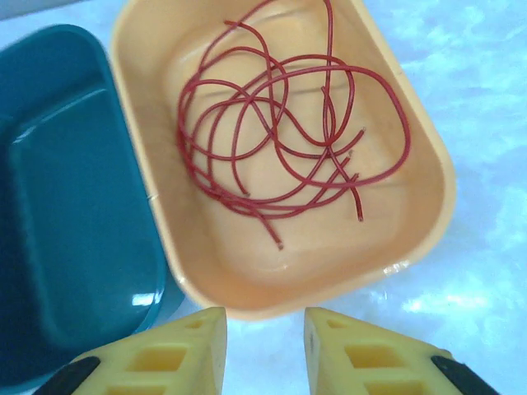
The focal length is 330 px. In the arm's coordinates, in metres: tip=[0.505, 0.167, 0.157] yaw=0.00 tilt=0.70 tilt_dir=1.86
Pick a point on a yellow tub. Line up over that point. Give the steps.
Yellow tub: pixel (416, 214)
Spot straight below the gripper: (300, 300)
Gap right in the picture ≈ 0.070 m
Gap up in the picture ≈ 0.050 m
Picture right, in the arm's axes = (cos(yaw), sin(yaw)) = (cos(0.00), sin(0.00)) = (1.000, 0.000)
Picture up, in the arm's axes = (-sin(yaw), cos(yaw)) = (0.000, 1.000)
Move = gap right * picture right + gap up * picture up = 0.070 * (1.000, 0.000) + 0.050 * (0.000, 1.000) = (0.070, 0.050) m
New position = tip + move = (0.505, 0.167) + (0.070, 0.050) = (0.575, 0.217) m
Distance to move = sqrt(0.070^2 + 0.050^2) = 0.086 m
Lined up before the move (within 0.02 m)? 0.086 >= 0.02, so no
